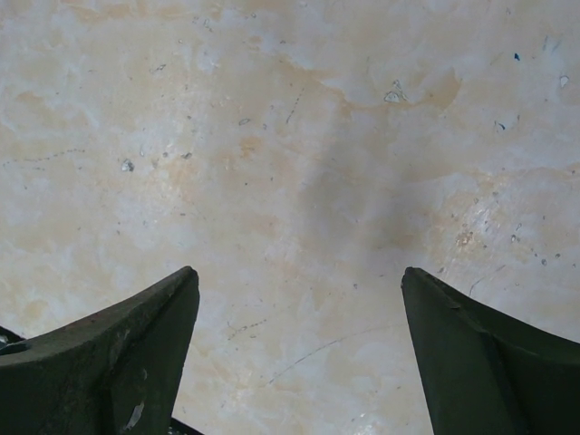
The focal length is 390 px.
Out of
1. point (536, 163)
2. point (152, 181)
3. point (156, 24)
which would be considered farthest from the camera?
point (152, 181)

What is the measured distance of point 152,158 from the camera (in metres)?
0.254

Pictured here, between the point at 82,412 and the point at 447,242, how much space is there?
0.194 meters

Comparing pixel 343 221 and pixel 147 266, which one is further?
pixel 147 266

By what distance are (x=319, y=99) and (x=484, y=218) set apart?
0.113m

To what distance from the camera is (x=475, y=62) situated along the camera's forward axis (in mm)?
196

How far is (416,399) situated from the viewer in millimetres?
242

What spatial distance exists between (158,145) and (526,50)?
214 mm

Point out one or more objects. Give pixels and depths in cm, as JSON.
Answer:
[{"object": "table", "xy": [292, 135], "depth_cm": 22.8}]

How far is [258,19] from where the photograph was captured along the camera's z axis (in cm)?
21.9

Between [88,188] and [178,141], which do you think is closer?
[178,141]

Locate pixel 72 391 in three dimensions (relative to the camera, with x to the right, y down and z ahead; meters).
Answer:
(-0.038, 0.031, 0.070)

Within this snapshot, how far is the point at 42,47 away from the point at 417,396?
0.325m

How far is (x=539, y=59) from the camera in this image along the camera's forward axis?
18.8 cm

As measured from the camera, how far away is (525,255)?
0.683ft

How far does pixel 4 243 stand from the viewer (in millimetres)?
299

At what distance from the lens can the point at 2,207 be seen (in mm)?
292

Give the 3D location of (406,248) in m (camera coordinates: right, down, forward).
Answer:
(0.068, 0.018, 0.224)
